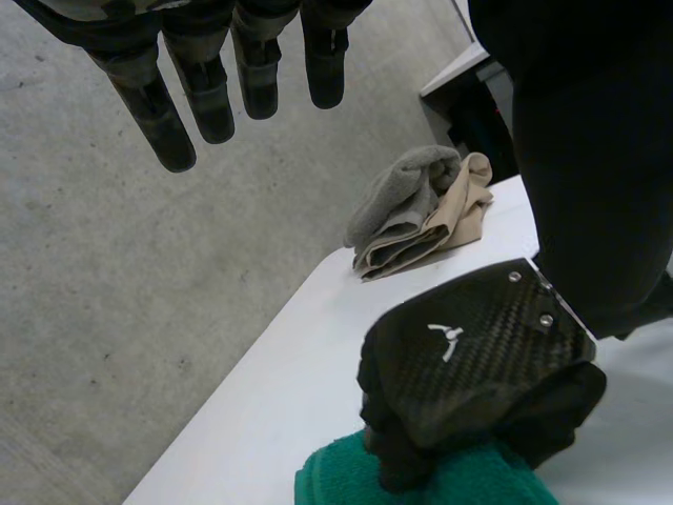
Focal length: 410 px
which one closer to camera, pixel 612,340 or pixel 58,489? Tell me briefly.
Pixel 612,340, I think.
Using depth, how far is pixel 236,327 from pixel 280,457? A rough figure will do. Tell me briefly.
Roughly 0.37 m in a straight line.
Work out how far pixel 280,457 is from the camera's viewpoint. A rough figure will do. Tell me briefly.
About 0.44 m from the camera.
Is pixel 31,325 nearer to the camera than pixel 33,22, or the other way round? Answer in a sentence.
It's pixel 31,325.
How far does pixel 58,489 sit from pixel 612,340? A rough figure will do. Tell me briefly.
Approximately 0.66 m.
If I'm looking through this camera, how far away is pixel 169,486? A rough figure will do. Tell me briefly.
Close to 0.53 m.
Camera distance of pixel 236,327? A rough figure will do. Answer in a sentence.
It's roughly 0.78 m from the lens.
